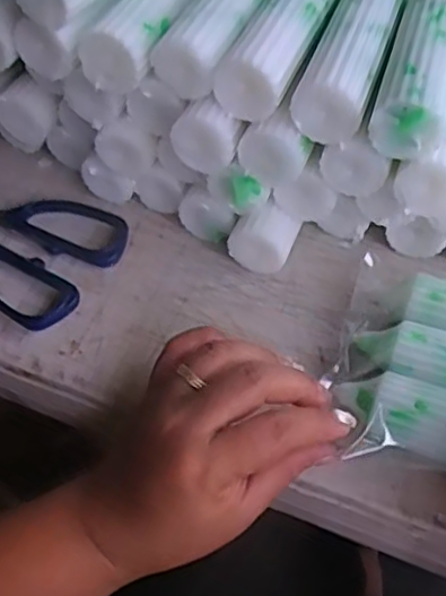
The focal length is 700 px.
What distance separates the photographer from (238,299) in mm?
391

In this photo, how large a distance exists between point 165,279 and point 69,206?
8.4 cm

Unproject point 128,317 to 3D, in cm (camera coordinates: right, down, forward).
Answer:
(-5.3, 1.1, 38.8)

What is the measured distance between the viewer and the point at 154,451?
29.9cm

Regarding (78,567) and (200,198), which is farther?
(200,198)

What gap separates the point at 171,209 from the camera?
0.42m

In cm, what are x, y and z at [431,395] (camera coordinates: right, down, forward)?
(9.5, 4.5, 31.9)

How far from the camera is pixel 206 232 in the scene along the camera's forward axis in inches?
15.80

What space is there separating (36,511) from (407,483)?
6.86 inches

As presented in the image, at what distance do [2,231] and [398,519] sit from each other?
27.5 centimetres

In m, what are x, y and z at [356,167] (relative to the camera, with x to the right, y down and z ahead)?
(0.065, -0.063, 0.350)

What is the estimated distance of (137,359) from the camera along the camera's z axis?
372 millimetres

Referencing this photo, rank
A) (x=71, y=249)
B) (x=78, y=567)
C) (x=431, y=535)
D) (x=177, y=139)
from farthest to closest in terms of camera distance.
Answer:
(x=71, y=249) > (x=177, y=139) > (x=431, y=535) > (x=78, y=567)

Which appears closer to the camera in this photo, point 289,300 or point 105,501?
point 105,501

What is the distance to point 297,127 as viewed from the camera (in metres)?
0.34

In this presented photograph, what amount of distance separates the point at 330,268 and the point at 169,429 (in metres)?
0.15

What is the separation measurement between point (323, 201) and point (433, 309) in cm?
7.9

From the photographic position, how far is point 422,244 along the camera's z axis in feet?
1.31

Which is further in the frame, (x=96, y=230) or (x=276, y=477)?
(x=96, y=230)

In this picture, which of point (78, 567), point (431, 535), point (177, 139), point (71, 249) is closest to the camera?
point (78, 567)

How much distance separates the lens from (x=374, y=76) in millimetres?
338

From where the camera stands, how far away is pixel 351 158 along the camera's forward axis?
34.6 centimetres

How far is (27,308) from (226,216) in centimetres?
12.3
